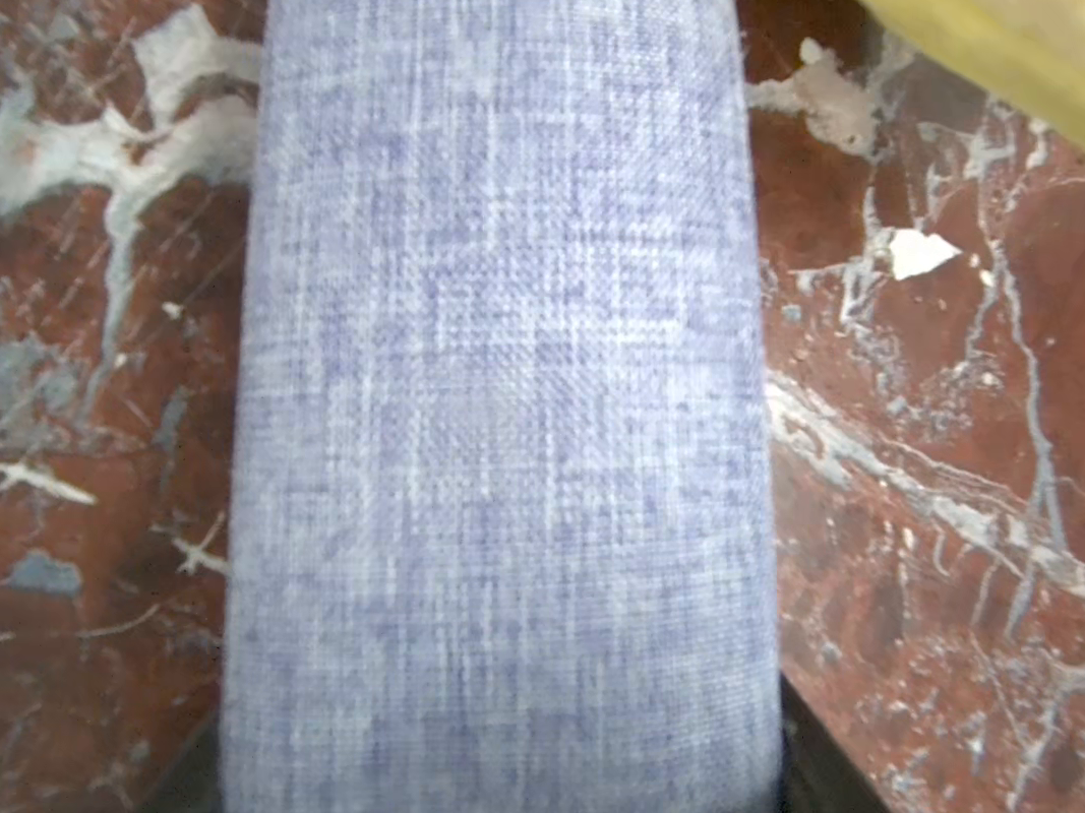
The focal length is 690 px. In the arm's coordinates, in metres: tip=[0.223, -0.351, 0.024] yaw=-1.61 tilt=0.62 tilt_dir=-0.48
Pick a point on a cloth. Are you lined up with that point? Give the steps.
Cloth: at (499, 716)
Spot straight below the gripper: (514, 705)
Error right in the picture ≈ -0.010 m
Error up in the picture ≈ 0.013 m
Picture right, in the arm's axes = (cos(yaw), sin(yaw)) = (cos(-1.61), sin(-1.61)) = (-0.039, -0.999)
Picture up, in the arm's axes = (-sin(yaw), cos(yaw)) = (0.999, -0.039)
Move = error right * picture right + error up * picture up = -0.010 * (-0.039, -0.999) + 0.013 * (0.999, -0.039) = (0.013, 0.009) m
New position = tip + move = (0.223, -0.351) + (0.013, 0.009) = (0.236, -0.342) m
Distance to move = sqrt(0.013^2 + 0.009^2) = 0.016 m
Lined up (within 0.02 m)? 0.016 < 0.02, so yes
